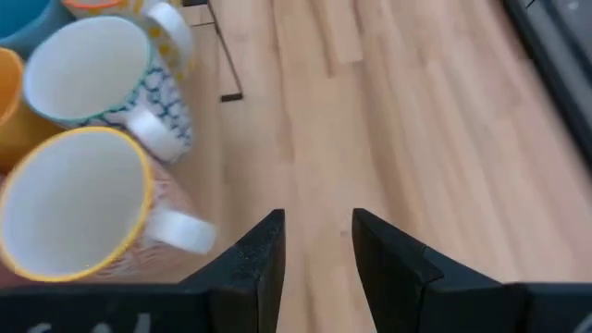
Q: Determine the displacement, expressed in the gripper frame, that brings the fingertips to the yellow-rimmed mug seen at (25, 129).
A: 190mm to the left, 11mm up and 100mm forward in the gripper frame.
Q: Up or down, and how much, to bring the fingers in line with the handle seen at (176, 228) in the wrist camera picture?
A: 30mm down relative to the gripper axis.
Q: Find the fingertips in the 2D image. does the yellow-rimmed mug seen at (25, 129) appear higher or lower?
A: The yellow-rimmed mug seen at (25, 129) is higher in the 2D image.
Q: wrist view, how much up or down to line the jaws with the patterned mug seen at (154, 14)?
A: Move 86mm up.
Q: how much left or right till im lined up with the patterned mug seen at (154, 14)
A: About 114mm to the left, I think.
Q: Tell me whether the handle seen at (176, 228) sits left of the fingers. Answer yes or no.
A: Yes.
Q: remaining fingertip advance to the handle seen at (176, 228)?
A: 44mm.
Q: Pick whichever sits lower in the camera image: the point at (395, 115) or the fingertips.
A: In the camera image, the fingertips appear lower than the point at (395, 115).
